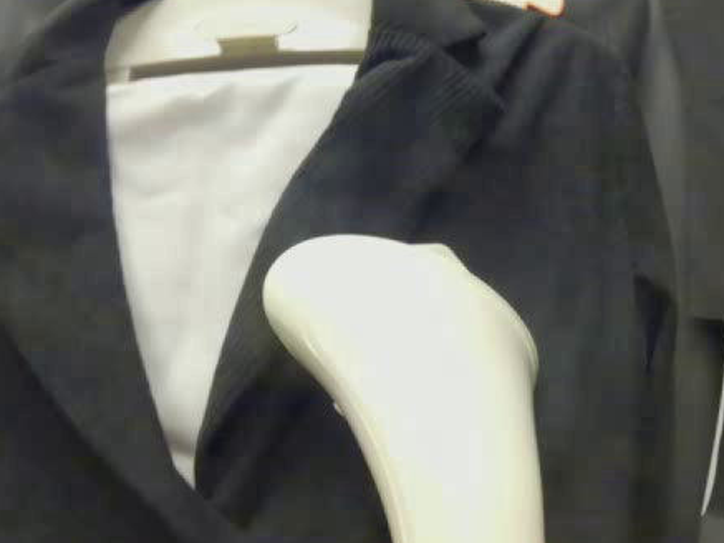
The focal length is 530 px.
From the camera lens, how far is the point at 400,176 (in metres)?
0.196

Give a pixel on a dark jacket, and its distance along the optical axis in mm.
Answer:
(484, 172), 207 mm

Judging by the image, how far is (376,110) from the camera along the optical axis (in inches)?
7.70

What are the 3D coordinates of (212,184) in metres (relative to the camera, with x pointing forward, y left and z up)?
(0.205, 0.060, 0.040)

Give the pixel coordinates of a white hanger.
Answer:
[254, 5]

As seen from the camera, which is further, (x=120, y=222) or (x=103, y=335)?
(x=120, y=222)

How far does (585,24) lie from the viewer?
763 mm

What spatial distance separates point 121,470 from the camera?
162 mm

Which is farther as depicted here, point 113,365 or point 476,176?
point 476,176

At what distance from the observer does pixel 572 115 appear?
22.3cm

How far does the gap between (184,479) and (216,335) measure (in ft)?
0.203

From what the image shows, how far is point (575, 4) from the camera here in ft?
2.485

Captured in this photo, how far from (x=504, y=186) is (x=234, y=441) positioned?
0.153 m

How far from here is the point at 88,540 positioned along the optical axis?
0.555ft

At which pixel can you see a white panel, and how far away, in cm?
(204, 204), 20.3 cm

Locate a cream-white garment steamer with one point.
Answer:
(434, 439)

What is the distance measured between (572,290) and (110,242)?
186mm

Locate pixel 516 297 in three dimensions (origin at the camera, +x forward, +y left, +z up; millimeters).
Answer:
(201, -59, -11)

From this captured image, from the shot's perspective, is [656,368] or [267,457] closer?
[267,457]

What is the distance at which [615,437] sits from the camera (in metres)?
0.198

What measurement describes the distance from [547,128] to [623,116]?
0.056m
